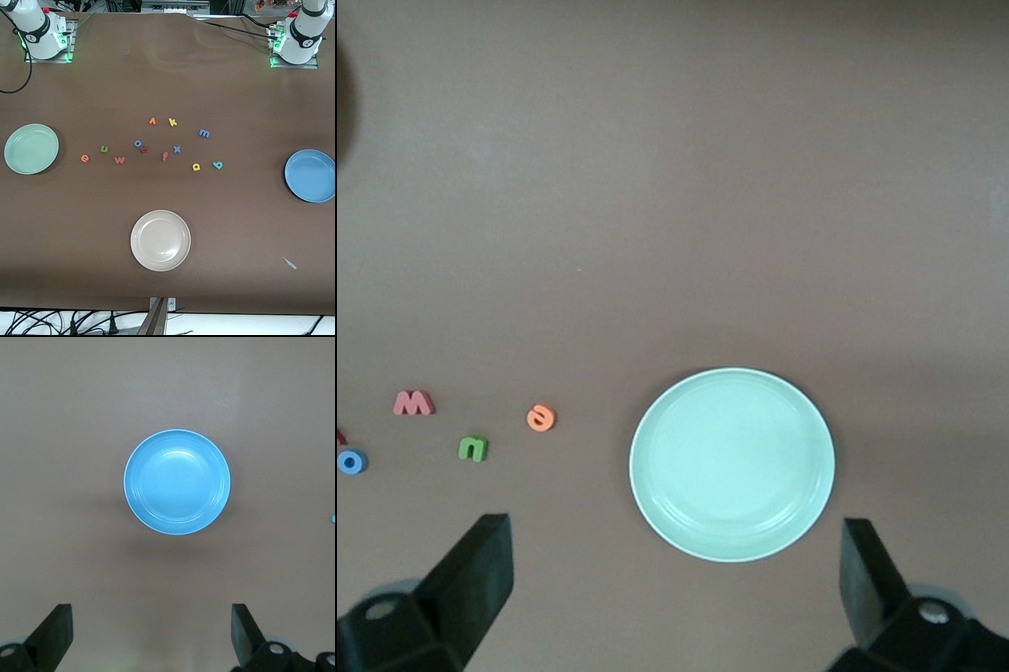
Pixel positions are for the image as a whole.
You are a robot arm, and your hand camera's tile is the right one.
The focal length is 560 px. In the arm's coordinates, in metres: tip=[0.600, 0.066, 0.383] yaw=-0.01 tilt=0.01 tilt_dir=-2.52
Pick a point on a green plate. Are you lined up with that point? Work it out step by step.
Green plate: pixel (731, 465)
Going straight down, the gripper lands at: (707, 339)
Error right in the picture ≈ 0.022 m
Error up in the picture ≈ -0.128 m
Picture right, in the arm's axes = (cos(yaw), sin(yaw)) = (cos(-0.01), sin(-0.01)) = (1.000, -0.010)
Picture up, in the arm's axes = (-sin(yaw), cos(yaw)) = (0.010, 1.000)
Move = error right × picture right + error up × picture up = 0.022 × (1.000, -0.010) + (-0.128) × (0.010, 1.000) = (0.021, -0.128) m
New position = tip + move = (0.600, 0.066) + (0.021, -0.128) = (0.621, -0.062) m
Length of the move = √(0.021² + (-0.128)²) = 0.130 m
Lined up (within 0.02 m)? 0.130 ≥ 0.02, so no
